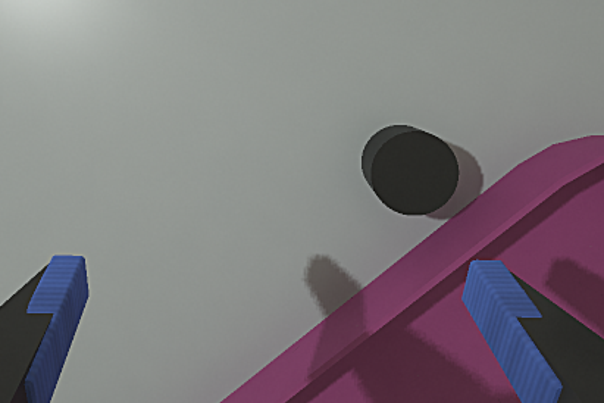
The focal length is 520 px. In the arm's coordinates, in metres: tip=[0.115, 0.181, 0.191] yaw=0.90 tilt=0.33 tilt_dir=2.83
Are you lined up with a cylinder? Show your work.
Cylinder: at (410, 169)
Where the gripper would land: (284, 192)
Gap right in the image ≈ 0.045 m
Gap up in the image ≈ 0.015 m
Image right, in the arm's axes = (cos(yaw), sin(yaw)) = (cos(0.90), sin(0.90)) = (0.622, 0.783)
Image up, in the arm's axes = (-sin(yaw), cos(yaw)) = (-0.783, 0.622)
Move = gap right * image right + gap up * image up = 0.045 * (0.622, 0.783) + 0.015 * (-0.783, 0.622) = (0.016, 0.045) m
Target = tip + move = (0.115, 0.181) + (0.016, 0.045) = (0.131, 0.226) m
Length of the move = sqrt(0.016^2 + 0.045^2) = 0.048 m
Lined up (within 0.02 m)? 0.048 >= 0.02, so no
